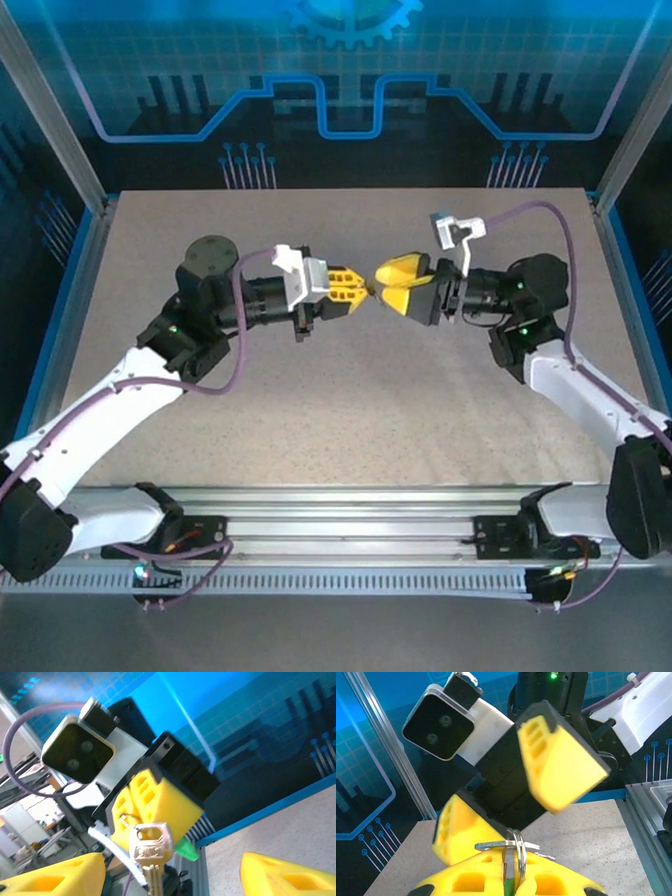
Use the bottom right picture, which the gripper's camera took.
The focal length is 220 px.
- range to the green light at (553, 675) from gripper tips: 0.177 m
